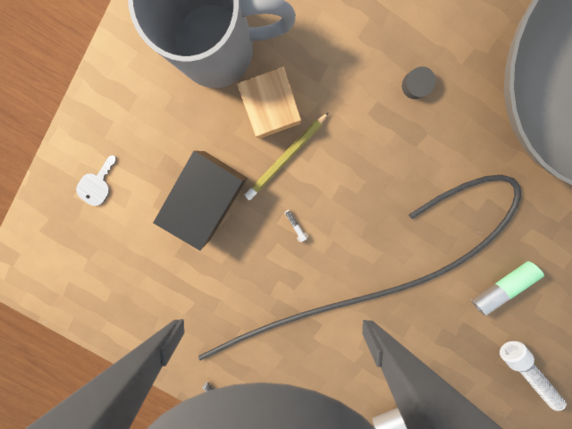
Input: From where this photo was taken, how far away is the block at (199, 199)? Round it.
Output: 27 centimeters.
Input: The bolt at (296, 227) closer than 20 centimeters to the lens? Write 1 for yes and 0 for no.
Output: 0
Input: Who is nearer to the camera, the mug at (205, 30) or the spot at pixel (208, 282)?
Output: Should be the mug at (205, 30).
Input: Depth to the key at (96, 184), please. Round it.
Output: Roughly 30 centimeters from the viewpoint.
